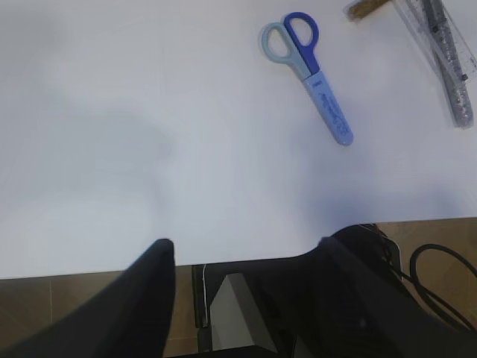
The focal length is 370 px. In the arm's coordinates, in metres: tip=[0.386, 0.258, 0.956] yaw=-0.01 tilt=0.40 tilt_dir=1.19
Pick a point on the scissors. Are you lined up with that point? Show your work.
Scissors: at (300, 59)
Where the gripper would land: (207, 205)
Gap right in the image ≈ 0.078 m
Gap up in the image ≈ 0.126 m
Image right, in the arm's axes = (cos(yaw), sin(yaw)) = (cos(-0.01), sin(-0.01)) = (1.000, -0.010)
Image up, in the arm's axes = (-sin(yaw), cos(yaw)) = (0.010, 1.000)
Move = gap right × image right + gap up × image up = 0.078 × (1.000, -0.010) + 0.126 × (0.010, 1.000) = (0.079, 0.125) m
Goal = tip + move = (0.386, 0.258) + (0.079, 0.125) = (0.465, 0.383) m
Distance to move = √(0.079² + 0.125²) = 0.148 m
Lined up (within 0.02 m)? 0.148 ≥ 0.02, so no
